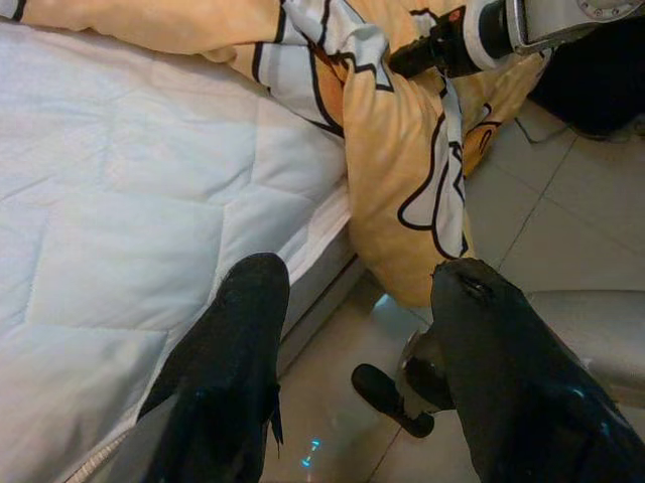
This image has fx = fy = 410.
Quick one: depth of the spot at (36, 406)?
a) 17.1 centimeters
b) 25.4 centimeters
b
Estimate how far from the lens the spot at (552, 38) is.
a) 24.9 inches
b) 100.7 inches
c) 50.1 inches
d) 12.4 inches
d
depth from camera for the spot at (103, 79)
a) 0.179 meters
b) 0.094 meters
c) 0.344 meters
c
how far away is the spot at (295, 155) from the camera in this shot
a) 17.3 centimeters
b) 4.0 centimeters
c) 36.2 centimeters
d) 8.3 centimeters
c
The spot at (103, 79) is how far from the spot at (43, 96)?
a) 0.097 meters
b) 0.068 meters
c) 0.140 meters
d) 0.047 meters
d
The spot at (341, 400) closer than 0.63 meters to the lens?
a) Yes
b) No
b
